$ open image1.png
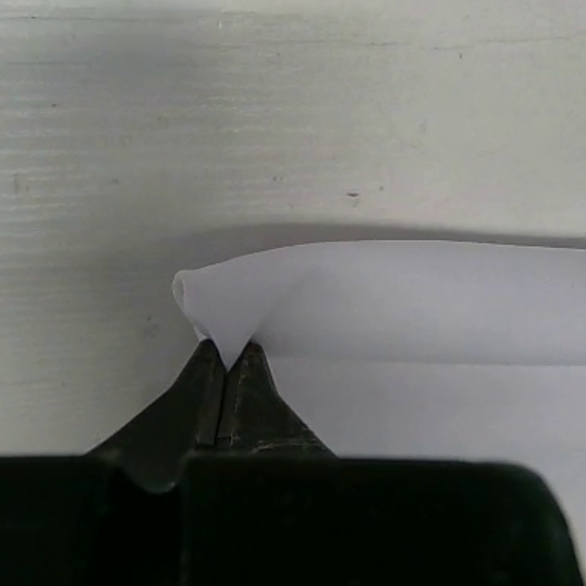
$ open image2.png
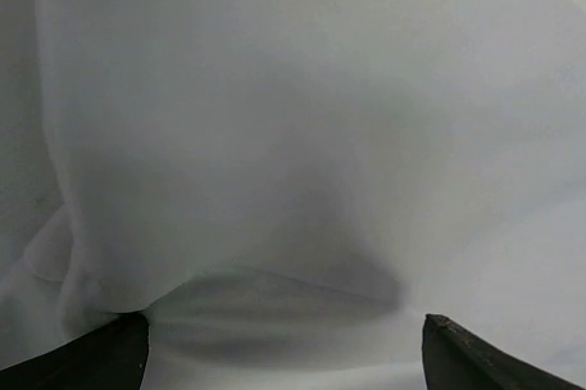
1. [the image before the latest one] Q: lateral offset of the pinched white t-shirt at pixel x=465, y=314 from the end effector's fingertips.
70 mm right
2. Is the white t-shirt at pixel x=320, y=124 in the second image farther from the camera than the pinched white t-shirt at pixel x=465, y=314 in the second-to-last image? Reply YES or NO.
NO
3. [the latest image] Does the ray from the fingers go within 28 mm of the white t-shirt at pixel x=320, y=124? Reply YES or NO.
NO
